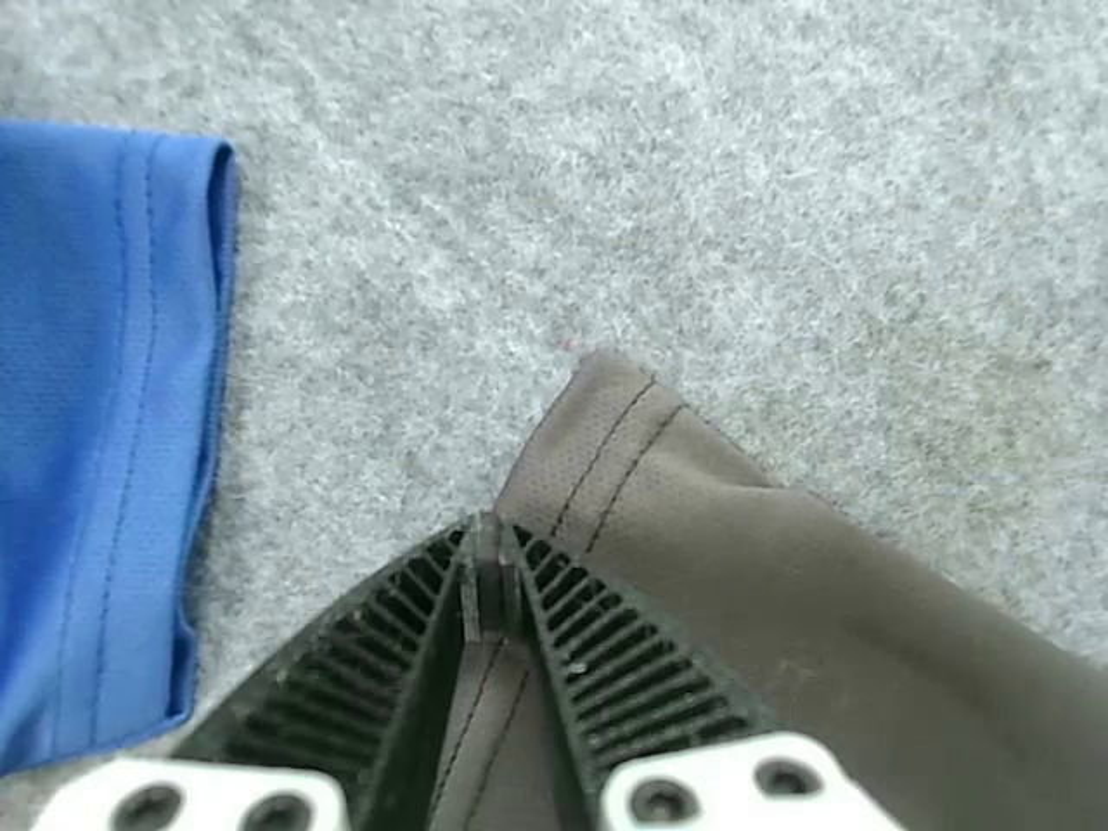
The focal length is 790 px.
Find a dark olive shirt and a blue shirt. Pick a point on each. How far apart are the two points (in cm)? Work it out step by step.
Dark olive shirt: at (779, 606), depth ~ 14.0 cm
Blue shirt: at (87, 399), depth ~ 13.3 cm
Gap across the image ~ 12.4 cm
Depth gap = 14.0 - 13.3 = 0.7 cm
Total distance = sqrt(gap across the image**2 + depth gap**2) = sqrt(12.4**2 + 0.7**2) = 12.4 cm
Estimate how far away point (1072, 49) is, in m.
0.153
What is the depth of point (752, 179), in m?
0.149
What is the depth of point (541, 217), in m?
0.146
